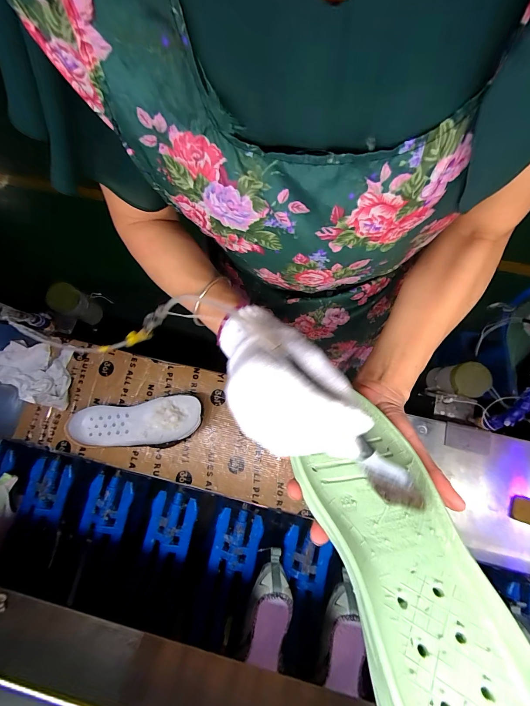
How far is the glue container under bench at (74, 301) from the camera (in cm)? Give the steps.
Endpoints: (47, 290), (101, 318)
Physical size ≈ 15.7 cm
Size in the image = √((101 − 47)² + (318 − 290)²) = 61 px
Focal length ≈ 300 px
Distance = focal length × physical size ÷ size in the image = 300 × 15.7 ÷ 61 = 77.2 cm
